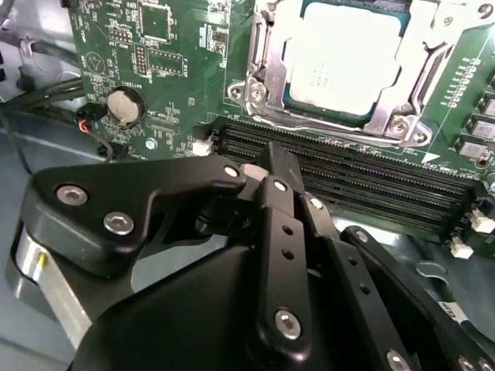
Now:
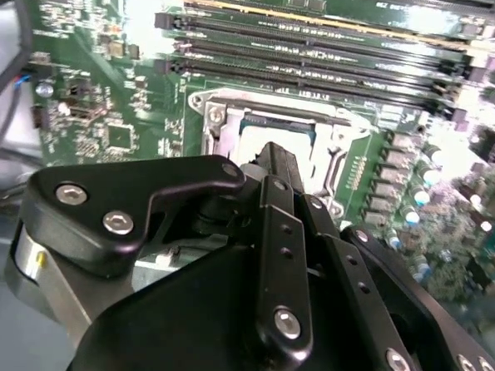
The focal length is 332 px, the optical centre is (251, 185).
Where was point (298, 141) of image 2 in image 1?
[382, 30]
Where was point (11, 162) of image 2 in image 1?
[49, 56]
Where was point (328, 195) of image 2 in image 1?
[413, 112]
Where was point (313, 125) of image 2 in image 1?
[408, 3]
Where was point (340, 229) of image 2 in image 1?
[422, 162]
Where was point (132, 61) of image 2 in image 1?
out of view
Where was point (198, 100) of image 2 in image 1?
out of view
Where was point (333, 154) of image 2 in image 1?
[430, 51]
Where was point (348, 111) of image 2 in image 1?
out of view
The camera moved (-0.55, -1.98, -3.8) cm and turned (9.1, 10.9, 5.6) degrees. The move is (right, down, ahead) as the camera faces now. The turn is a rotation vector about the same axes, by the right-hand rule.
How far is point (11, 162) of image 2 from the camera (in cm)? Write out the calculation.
In image 1: (49, 56)
Lens distortion: small
Without the rotation = (49, 56) rotated by (-9.1, -10.9, -5.6) degrees = (-48, 124)
Disparity in x = -48 − 11 = -59 px
Pixels from centre = -48 − 251 = -299 px
Depth = (focal length × move right − pixels from centre × move ahead) ÷ disparity = (332 × (-0.55) − (-299) × (-3.8)) ÷ (-59) = (-182.6 − 1136.2) ÷ (-59) = -1318.8 ÷ (-59) = 22.4 cm
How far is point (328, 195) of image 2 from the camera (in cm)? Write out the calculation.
In image 1: (413, 112)
Lens distortion: small
Without the rotation = (413, 112) rotated by (-9.1, -10.9, -5.6) degrees = (333, 158)
Disparity in y = 158 − 195 = -37 px
Pixels from centre = 158 − 185 = -27 px
Depth = (focal length × move down − pixels from centre × move ahead) ÷ disparity = (332 × (-1.98) − (-27) × (-3.8)) ÷ (-37) = (-657.36 − 102.6) ÷ (-37) = -759.96 ÷ (-37) = 20.5 cm
